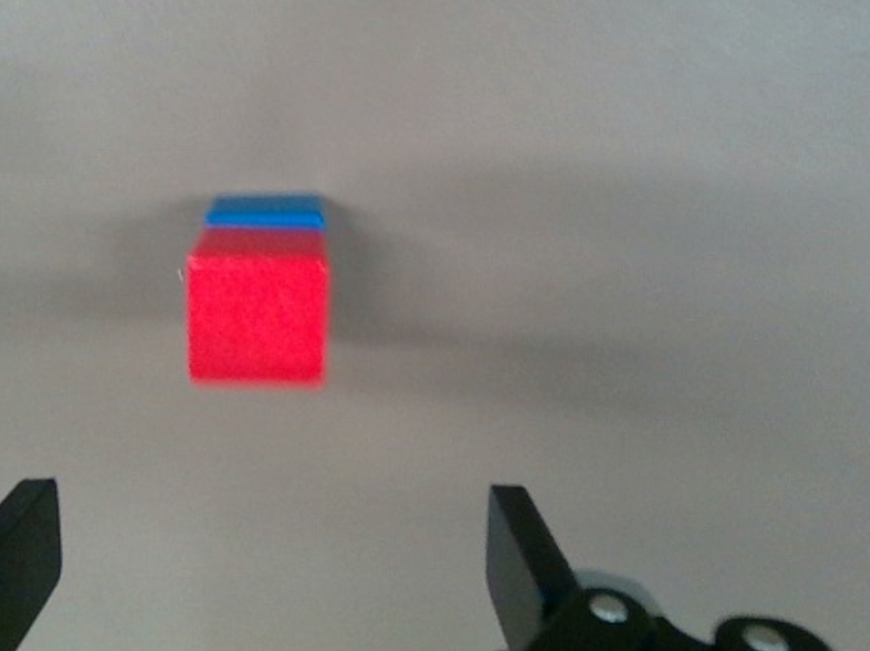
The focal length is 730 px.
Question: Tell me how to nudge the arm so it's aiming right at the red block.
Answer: Left 0.014 meters / up 0.034 meters

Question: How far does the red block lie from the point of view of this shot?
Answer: 0.257 meters

